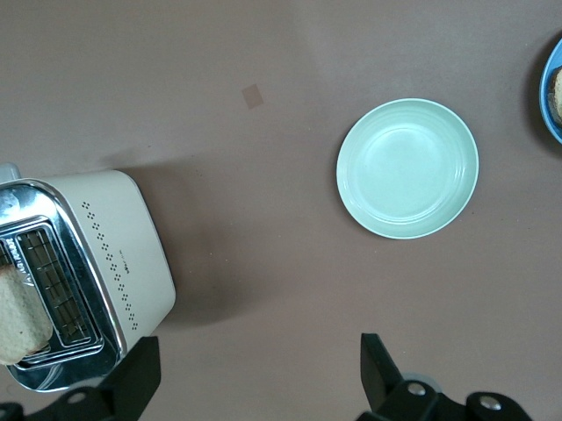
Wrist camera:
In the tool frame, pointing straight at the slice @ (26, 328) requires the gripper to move down.
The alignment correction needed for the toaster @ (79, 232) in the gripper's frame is 21.2 centimeters to the left and 2.4 centimeters up.
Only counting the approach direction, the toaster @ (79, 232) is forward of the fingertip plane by 20.6 centimeters.
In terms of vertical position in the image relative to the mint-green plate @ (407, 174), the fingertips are further down.
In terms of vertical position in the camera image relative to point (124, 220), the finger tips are further down.
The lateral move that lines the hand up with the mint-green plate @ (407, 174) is 19.1 centimeters to the right.
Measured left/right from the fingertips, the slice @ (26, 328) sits 28.0 centimeters to the left.
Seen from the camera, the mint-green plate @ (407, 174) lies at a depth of 50.0 centimeters.
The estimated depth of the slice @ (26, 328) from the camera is 38.0 centimeters.
